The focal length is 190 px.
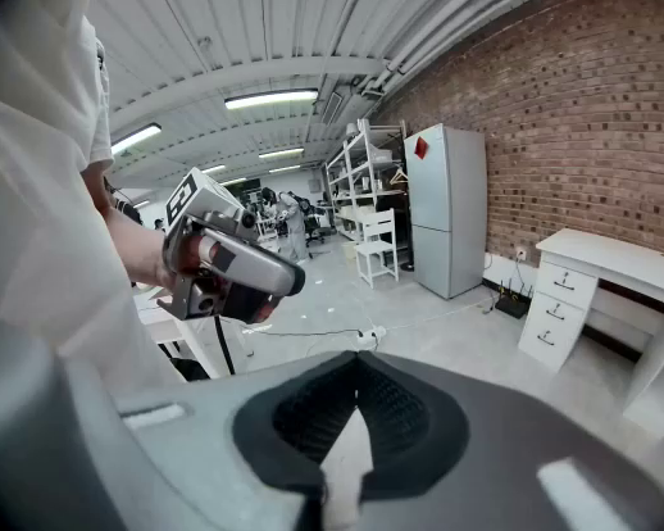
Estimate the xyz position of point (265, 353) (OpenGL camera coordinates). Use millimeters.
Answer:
(-578, -756, -1596)

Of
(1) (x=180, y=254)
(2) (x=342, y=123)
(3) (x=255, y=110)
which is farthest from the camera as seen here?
(2) (x=342, y=123)

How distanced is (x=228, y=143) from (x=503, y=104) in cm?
537.3

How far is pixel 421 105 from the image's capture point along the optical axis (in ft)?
6.166

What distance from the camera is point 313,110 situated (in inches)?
132.24

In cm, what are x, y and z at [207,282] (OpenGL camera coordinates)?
(-12.9, -1.8, -18.6)

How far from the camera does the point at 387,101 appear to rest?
2.494 meters

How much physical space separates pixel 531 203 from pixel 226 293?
197.4 centimetres

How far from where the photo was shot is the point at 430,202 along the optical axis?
1533 millimetres

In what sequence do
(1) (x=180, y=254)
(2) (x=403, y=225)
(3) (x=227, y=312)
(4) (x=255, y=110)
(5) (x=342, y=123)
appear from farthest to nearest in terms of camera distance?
(5) (x=342, y=123) → (4) (x=255, y=110) → (2) (x=403, y=225) → (3) (x=227, y=312) → (1) (x=180, y=254)

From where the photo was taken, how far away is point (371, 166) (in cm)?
235.7

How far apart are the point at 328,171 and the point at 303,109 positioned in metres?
1.624

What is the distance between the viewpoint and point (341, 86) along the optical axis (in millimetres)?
2428

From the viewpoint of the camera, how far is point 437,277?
5.634 feet

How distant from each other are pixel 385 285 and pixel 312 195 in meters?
4.136

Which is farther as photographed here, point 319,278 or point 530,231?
point 319,278

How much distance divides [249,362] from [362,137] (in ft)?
9.686

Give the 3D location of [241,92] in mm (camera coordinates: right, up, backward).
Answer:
(-1489, 2625, -2290)

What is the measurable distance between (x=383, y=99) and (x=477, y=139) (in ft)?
7.183

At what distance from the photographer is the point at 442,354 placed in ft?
3.825

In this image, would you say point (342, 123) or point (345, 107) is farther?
point (342, 123)

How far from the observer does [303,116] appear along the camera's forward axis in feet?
11.654

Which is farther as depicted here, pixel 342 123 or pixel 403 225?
pixel 342 123
